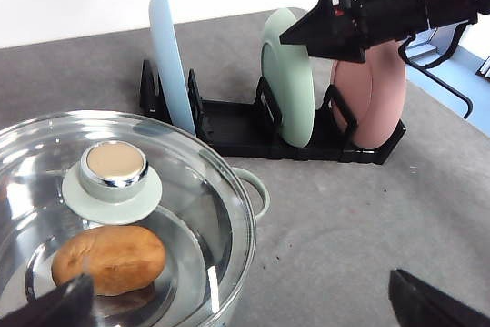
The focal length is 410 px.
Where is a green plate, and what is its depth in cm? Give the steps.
Location: (286, 70)
Edges: (275, 11), (300, 147)
Size in pixels = sqrt((300 - 275)^2 + (147 - 11)^2) = 138 px
True size: about 19.6 cm
Distance from the camera = focal length * true size / size in pixels = 410 * 19.6 / 138 = 58.2 cm
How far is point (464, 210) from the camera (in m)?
0.688
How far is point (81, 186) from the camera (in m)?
0.300
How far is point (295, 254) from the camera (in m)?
0.531
